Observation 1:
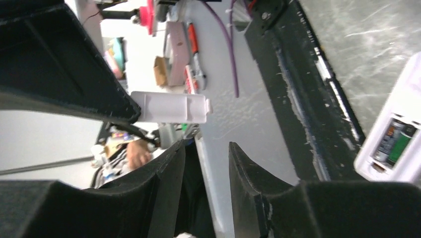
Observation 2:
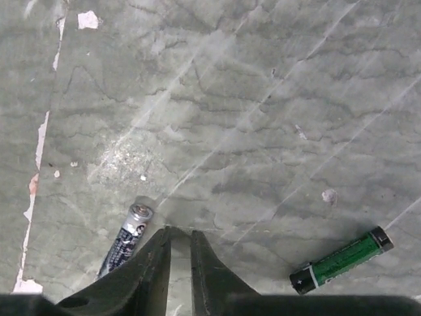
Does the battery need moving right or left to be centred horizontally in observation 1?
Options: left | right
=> left
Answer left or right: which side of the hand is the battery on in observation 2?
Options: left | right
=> right
